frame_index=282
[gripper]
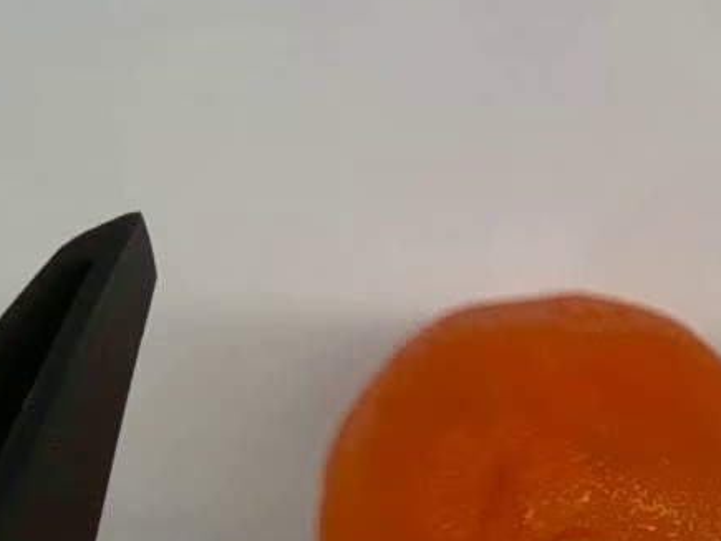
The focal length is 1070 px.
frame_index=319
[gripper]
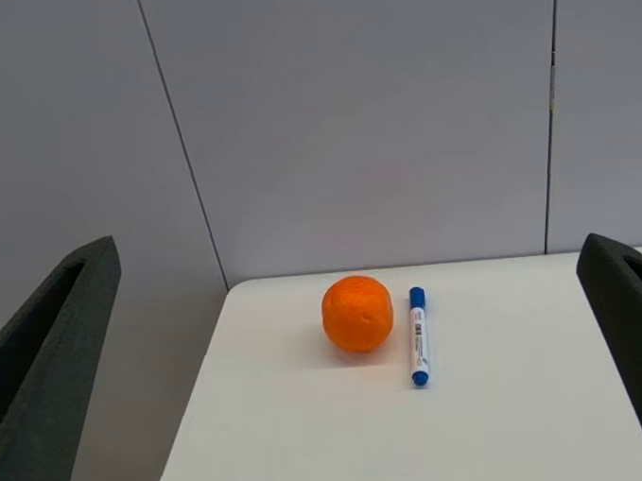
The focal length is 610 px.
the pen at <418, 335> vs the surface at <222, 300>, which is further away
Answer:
The surface at <222, 300>.
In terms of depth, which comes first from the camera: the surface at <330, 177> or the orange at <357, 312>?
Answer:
The orange at <357, 312>.
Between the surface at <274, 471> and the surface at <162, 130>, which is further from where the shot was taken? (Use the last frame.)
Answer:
The surface at <162, 130>.
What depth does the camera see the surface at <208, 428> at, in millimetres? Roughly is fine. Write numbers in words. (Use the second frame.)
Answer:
Five hundred eighty-one millimetres.
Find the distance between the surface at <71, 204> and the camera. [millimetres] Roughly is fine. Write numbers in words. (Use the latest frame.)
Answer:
Seven hundred fifty-five millimetres.
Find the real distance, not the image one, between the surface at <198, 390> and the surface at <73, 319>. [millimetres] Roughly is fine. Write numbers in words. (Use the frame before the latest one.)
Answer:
One hundred twenty-one millimetres.
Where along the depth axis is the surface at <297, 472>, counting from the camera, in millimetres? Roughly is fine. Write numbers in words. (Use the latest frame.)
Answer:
Five hundred eighteen millimetres.
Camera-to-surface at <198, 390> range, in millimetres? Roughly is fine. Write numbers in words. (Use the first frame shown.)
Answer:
Two hundred twenty-four millimetres.
